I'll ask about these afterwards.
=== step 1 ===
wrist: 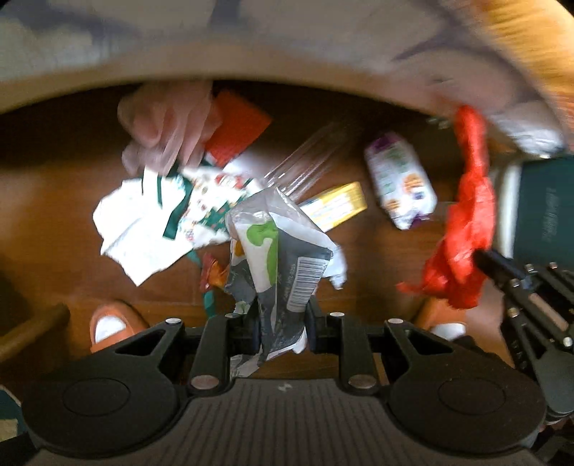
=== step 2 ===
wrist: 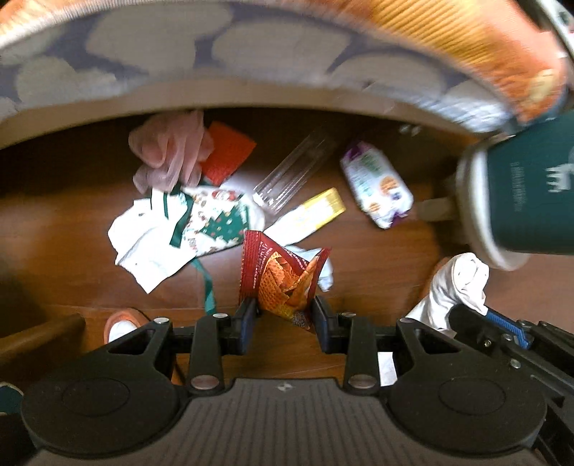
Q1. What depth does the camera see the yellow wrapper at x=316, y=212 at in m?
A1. 0.431

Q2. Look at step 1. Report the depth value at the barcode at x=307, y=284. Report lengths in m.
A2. 0.123

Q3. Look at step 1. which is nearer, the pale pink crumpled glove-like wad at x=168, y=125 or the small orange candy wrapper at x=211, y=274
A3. pale pink crumpled glove-like wad

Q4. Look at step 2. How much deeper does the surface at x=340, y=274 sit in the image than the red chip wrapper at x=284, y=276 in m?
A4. 0.347

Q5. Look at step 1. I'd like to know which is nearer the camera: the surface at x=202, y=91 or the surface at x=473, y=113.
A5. surface at x=473, y=113

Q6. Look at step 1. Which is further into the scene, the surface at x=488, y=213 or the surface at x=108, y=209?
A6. surface at x=108, y=209

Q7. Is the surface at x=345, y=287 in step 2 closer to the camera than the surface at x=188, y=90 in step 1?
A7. no

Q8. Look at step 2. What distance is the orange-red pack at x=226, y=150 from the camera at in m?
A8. 0.423

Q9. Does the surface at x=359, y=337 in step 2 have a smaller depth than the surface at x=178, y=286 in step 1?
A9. yes

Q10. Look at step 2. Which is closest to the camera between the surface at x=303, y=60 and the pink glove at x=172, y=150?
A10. surface at x=303, y=60

